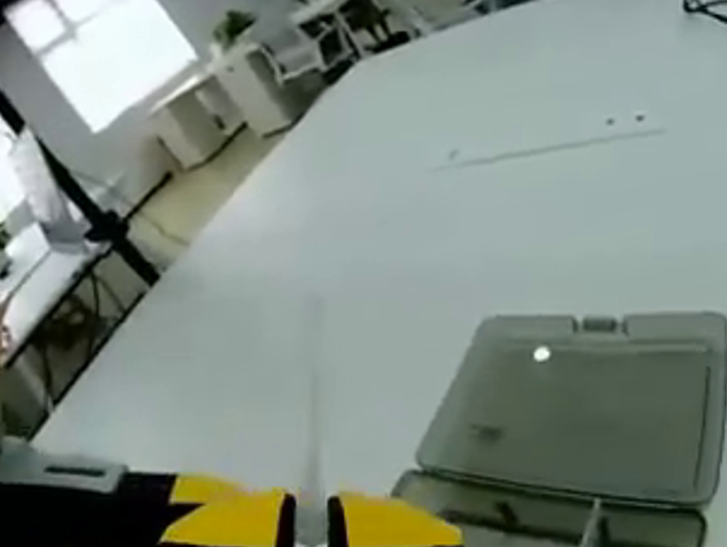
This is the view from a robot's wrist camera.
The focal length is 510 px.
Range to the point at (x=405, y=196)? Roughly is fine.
23 inches.
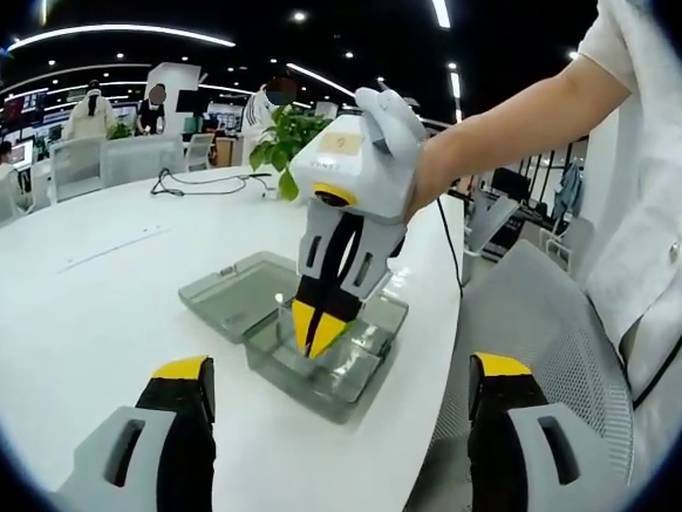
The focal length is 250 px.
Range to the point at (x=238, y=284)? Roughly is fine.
12 inches.
